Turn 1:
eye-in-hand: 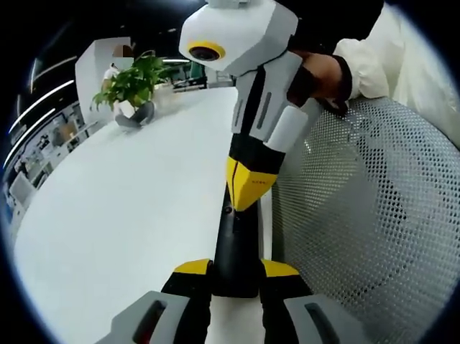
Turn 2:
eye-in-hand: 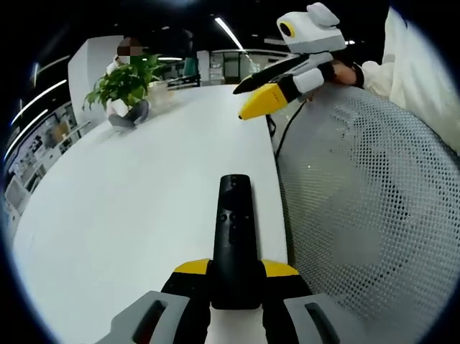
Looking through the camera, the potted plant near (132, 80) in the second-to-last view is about 364 millimetres away.
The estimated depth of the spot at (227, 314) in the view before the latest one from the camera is 89 millimetres.
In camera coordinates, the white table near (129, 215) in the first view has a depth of 165 millimetres.
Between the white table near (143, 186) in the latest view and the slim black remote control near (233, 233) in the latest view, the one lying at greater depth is the white table.
